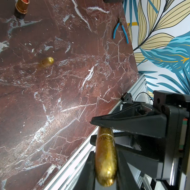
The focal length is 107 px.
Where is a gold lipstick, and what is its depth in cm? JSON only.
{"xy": [105, 156], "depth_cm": 7.7}
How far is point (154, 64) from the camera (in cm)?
65.8
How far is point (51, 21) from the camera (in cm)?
30.2
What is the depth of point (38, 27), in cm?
27.8
